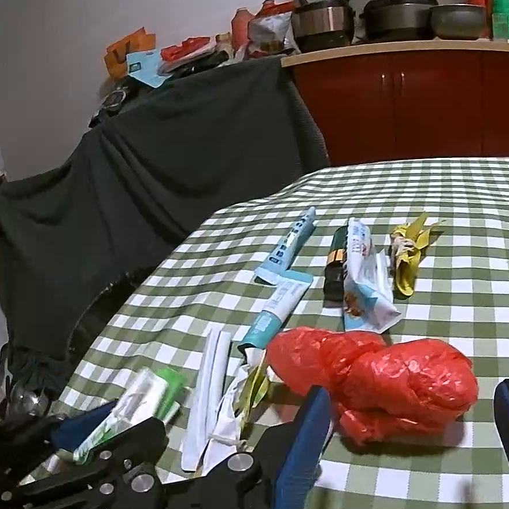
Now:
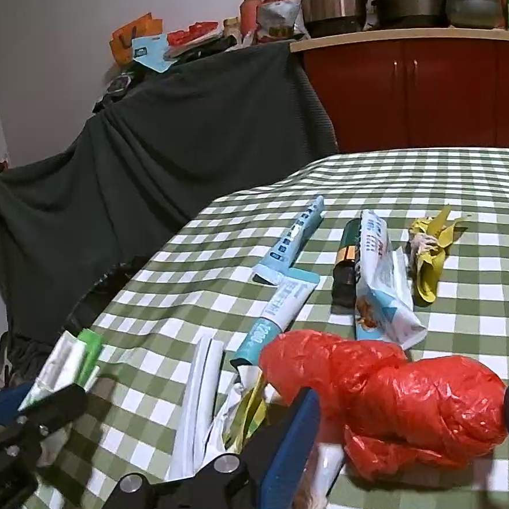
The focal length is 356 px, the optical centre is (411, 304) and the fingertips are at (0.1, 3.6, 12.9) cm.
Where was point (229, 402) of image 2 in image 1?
[238, 379]
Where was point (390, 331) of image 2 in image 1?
[372, 318]
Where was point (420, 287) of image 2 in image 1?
[399, 283]
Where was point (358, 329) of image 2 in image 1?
[346, 318]
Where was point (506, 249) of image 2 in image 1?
[478, 248]
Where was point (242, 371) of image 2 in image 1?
[248, 352]
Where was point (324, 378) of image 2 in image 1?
[317, 365]
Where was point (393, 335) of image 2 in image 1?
[374, 321]
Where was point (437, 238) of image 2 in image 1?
[415, 240]
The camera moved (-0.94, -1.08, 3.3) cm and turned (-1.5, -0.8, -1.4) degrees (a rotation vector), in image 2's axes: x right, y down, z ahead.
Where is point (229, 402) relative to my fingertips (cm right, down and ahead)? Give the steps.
In image 1: (238, 379)
Lens distortion: too large to triangulate
Depth by eye ≈ 14.0 cm
Right of the camera ≈ -8.1 cm
Down from the camera ≈ 4.4 cm
From the fingertips = (right, down, depth) − fingertips = (-8.1, 4.4, 14.0) − (0.1, 3.6, 12.9) = (-8.2, 0.8, 1.1) cm
If I closed now, would that point be between the fingertips? no
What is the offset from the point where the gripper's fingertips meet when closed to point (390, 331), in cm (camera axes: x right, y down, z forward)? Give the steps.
In image 1: (372, 318)
Lens distortion: small
Corrected for the turn = (372, 318) rotated by (1.5, 0.8, 1.4) degrees = (377, 308)
Disparity in y = 308 − 331 = -23 px
Pixels from centre = 308 − 304 = 4 px
Depth = (focal length × move down − pixels from centre × move ahead) ÷ disparity = (356 × (-1.08) − 4 × 3.3) ÷ (-23) = (-384.48 − 13.2) ÷ (-23) = -397.68 ÷ (-23) = 17.3 cm
Right of the camera = (x − centre x) × depth ÷ focal length = (390 − 411) × 17.3 ÷ 356 = -1.0 cm
Down from the camera = (y − centre y) × depth ÷ focal length = (331 − 304) × 17.3 ÷ 356 = 1.3 cm
From the fingertips = (right, down, depth) − fingertips = (-1.0, 1.3, 17.3) − (0.1, 3.6, 12.9) = (-1.1, -2.3, 4.4) cm
If I closed now, would that point be between the fingertips? no
